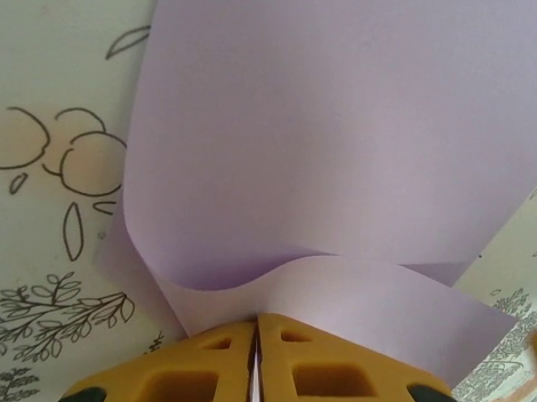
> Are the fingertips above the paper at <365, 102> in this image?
No
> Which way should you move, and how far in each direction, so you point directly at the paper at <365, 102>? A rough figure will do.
Right by 2cm, up by 5cm
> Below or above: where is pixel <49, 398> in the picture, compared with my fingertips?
Below
